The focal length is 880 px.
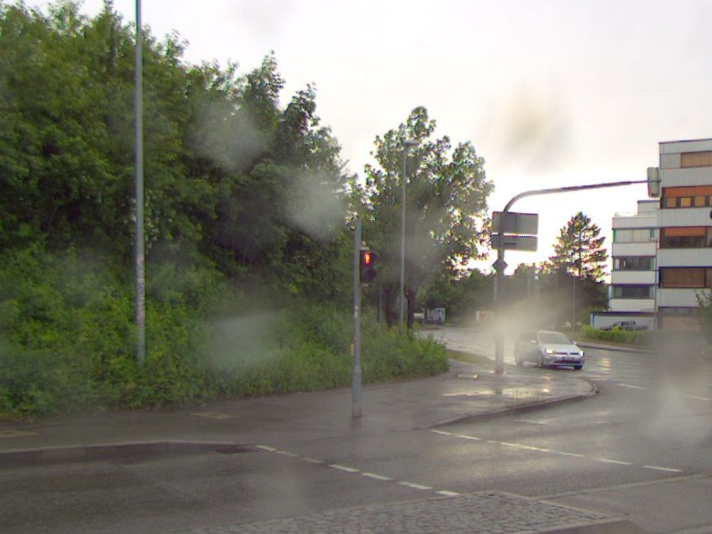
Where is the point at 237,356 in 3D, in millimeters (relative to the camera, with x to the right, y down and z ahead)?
(-2328, 1724, 17638)

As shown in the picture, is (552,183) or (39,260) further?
(552,183)

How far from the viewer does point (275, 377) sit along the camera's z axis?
718 inches

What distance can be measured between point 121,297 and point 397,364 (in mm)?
8136

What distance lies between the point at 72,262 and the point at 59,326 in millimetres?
3204

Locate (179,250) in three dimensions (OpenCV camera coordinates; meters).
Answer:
(-4.19, -0.36, 21.69)

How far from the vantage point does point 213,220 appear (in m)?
22.8

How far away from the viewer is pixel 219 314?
19332mm

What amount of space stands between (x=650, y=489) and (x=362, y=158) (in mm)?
52104

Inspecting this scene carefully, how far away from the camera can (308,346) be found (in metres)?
20.6

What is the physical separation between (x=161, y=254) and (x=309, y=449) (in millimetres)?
11355

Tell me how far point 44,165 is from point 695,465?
13.2m

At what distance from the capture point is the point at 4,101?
16968 mm

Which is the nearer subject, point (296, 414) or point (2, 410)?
point (2, 410)

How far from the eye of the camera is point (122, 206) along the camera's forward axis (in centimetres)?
1856

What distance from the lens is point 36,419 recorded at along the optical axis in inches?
520

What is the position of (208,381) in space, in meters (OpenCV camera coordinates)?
(-2.70, 2.06, 16.57)

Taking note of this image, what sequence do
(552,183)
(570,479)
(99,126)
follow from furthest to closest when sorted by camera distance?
(552,183), (99,126), (570,479)

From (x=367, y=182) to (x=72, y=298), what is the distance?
45318mm

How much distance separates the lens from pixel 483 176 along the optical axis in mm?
47269

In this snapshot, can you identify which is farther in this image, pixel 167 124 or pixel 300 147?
pixel 300 147

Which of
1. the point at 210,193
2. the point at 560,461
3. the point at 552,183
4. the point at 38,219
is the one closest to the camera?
the point at 560,461

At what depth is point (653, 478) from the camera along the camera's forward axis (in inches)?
336
